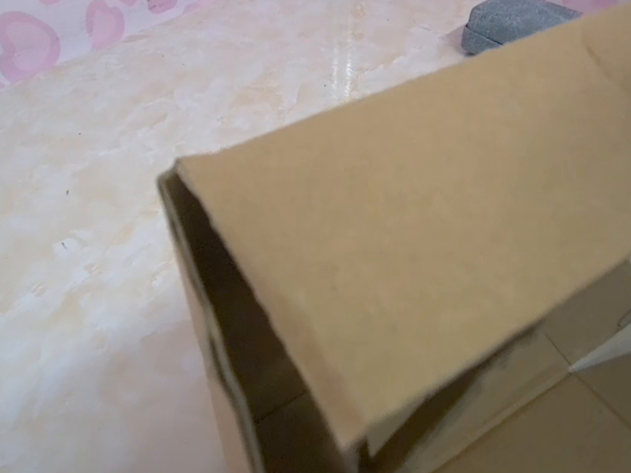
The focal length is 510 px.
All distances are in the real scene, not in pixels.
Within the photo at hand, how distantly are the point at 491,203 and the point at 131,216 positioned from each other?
0.896 ft

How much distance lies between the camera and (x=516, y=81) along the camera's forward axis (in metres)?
0.096

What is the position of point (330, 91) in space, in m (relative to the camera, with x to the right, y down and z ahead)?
(0.011, -0.108, 0.402)

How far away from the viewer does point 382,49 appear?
44.9 cm

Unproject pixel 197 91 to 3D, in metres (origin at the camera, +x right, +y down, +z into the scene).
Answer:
(-0.098, -0.112, 0.411)

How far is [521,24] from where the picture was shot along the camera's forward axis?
39.6 centimetres

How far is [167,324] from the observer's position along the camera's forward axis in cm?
25.6

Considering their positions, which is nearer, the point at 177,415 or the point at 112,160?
the point at 177,415

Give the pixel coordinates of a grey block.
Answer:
(505, 27)

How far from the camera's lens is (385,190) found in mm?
78

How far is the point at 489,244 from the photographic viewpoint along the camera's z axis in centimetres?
7.1

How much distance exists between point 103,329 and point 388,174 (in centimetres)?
21.7

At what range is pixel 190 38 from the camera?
0.475m

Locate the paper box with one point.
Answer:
(378,279)

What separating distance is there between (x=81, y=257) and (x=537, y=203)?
27.2 cm

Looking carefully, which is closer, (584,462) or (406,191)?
(406,191)

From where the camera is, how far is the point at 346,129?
87mm

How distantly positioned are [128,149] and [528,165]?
0.327m
